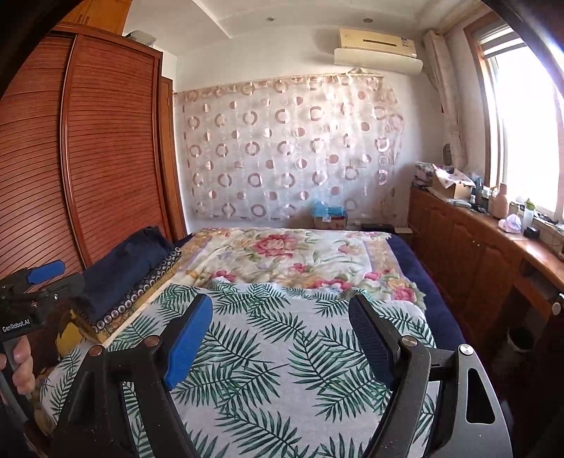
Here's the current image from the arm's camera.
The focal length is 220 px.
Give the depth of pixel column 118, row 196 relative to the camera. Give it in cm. about 85.1 centimetres
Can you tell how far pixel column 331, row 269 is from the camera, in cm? about 102.5 centimetres
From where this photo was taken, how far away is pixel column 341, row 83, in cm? about 157.3 centimetres
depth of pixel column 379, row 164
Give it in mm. about 1811 millimetres
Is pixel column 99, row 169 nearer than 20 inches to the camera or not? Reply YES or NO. NO
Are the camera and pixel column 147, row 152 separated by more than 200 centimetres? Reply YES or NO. NO
